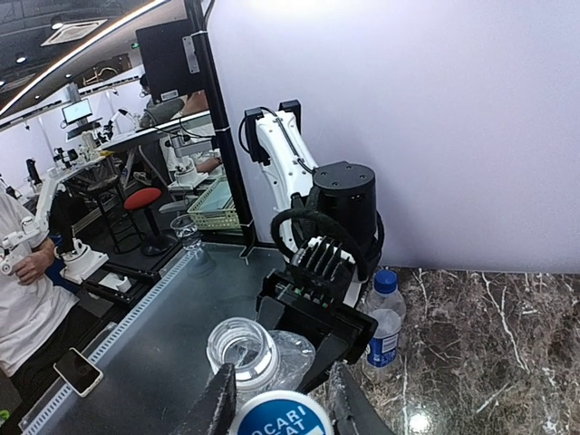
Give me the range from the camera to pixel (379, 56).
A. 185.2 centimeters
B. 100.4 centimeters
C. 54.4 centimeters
C
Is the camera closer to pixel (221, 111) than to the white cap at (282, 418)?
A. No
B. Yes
A
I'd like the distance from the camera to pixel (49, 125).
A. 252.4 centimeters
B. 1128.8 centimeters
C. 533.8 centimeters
A
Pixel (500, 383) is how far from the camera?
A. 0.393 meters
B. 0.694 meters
A
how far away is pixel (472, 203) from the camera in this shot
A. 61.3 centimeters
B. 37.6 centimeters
A
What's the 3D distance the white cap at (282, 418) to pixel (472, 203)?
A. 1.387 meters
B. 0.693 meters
B
